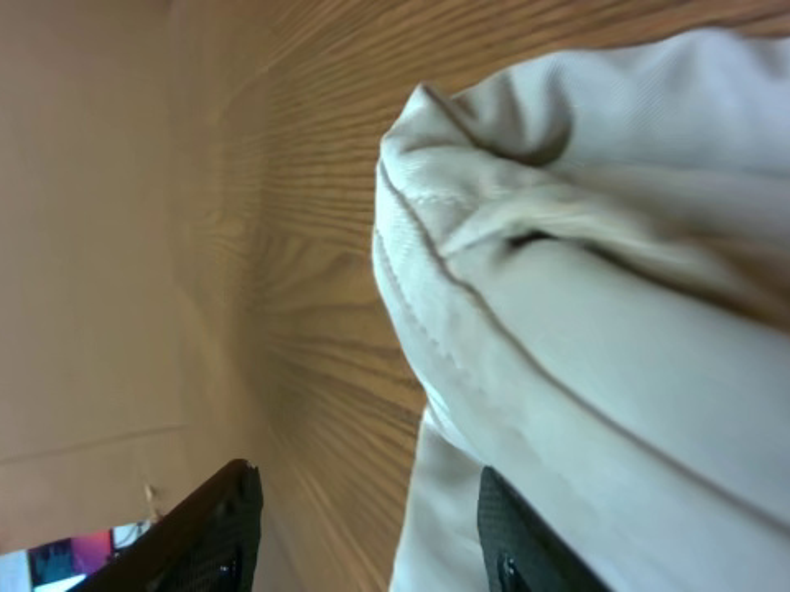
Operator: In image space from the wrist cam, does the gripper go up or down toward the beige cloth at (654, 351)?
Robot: up
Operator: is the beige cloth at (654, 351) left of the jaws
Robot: No.
